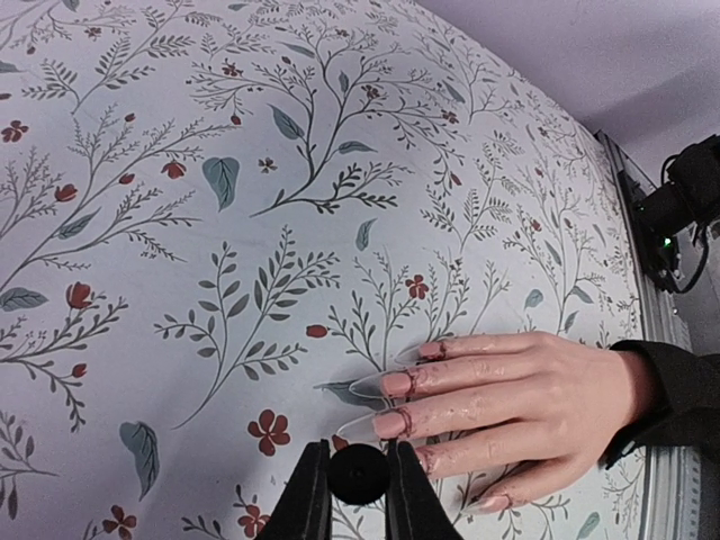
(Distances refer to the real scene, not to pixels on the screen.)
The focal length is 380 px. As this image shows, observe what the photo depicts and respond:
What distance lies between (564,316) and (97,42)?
37.7 centimetres

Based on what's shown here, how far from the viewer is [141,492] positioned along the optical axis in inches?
4.07

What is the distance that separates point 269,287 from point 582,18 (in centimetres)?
58.1

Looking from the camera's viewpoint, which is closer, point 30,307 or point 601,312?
point 30,307

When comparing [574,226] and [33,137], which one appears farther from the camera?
[574,226]

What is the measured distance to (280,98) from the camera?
0.227 metres

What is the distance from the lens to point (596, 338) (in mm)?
250

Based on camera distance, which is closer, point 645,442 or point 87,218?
point 87,218

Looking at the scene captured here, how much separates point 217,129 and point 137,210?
2.68 inches

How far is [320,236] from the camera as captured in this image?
187 millimetres

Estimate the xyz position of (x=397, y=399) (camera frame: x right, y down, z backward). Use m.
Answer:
(0.018, 0.059, -0.160)

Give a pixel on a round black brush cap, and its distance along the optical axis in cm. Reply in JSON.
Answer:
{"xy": [360, 475], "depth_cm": 7.7}

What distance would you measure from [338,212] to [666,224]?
0.425 m

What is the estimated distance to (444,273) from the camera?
21.1 centimetres

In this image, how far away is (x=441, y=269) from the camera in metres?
0.211

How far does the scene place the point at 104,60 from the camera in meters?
0.183

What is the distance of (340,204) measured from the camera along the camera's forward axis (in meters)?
0.203

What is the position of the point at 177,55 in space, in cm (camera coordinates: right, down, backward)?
(-11.9, -13.9, -21.0)
